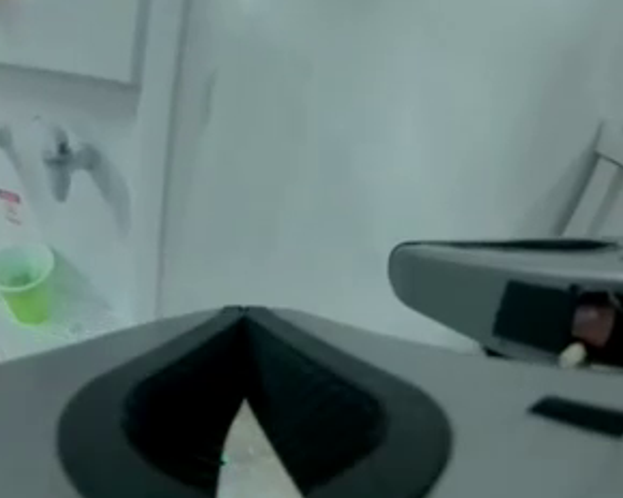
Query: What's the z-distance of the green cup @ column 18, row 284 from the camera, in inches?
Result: 10.6 inches
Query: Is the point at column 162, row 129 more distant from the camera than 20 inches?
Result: No
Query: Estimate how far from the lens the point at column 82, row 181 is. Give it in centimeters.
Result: 25.9 centimeters
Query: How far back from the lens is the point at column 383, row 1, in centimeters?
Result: 40.1 centimeters
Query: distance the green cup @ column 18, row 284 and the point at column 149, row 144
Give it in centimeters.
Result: 23.3 centimeters
